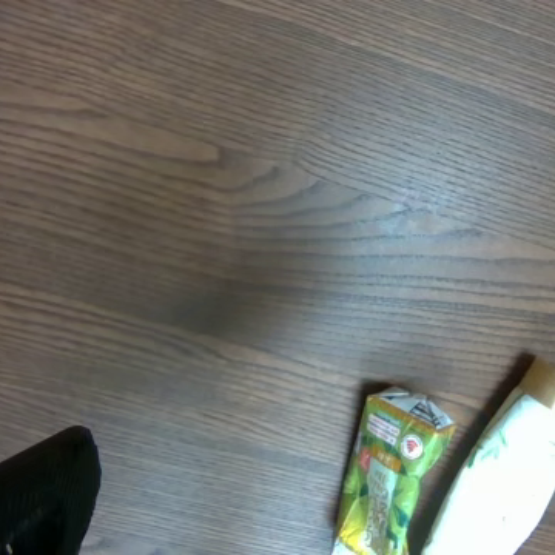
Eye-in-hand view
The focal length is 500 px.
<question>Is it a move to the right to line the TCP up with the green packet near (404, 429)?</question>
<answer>Yes</answer>
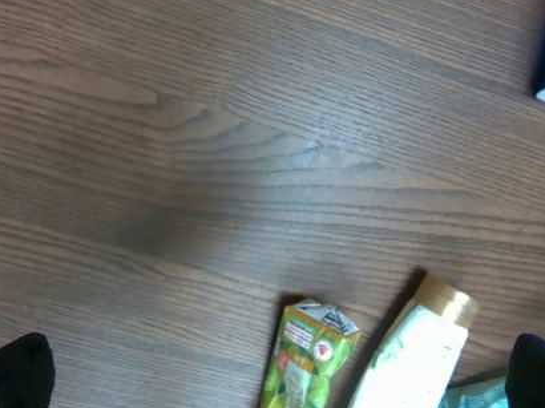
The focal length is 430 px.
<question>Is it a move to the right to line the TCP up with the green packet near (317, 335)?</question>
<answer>Yes</answer>
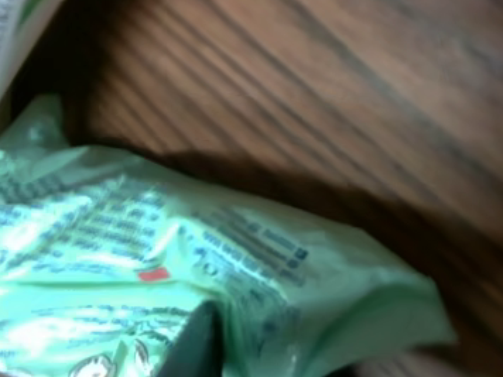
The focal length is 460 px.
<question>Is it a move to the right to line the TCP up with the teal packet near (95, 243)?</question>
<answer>No</answer>
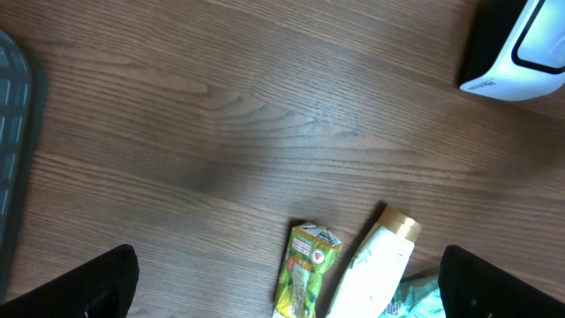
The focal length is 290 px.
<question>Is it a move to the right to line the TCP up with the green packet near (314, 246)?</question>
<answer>Yes</answer>
